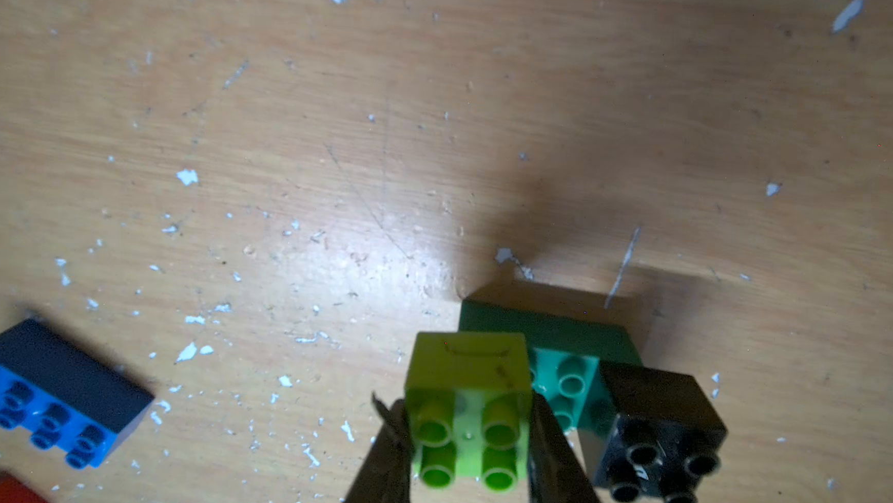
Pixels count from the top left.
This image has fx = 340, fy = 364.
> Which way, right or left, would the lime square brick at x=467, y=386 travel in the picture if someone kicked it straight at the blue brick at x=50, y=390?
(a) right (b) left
(b) left
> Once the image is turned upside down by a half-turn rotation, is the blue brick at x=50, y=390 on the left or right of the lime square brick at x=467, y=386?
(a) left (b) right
(b) right
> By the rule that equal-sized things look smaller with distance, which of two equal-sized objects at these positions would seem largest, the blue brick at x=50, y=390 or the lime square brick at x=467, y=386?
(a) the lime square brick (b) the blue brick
(a) the lime square brick
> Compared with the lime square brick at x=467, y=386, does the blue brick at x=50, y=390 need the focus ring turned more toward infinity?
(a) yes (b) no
(a) yes
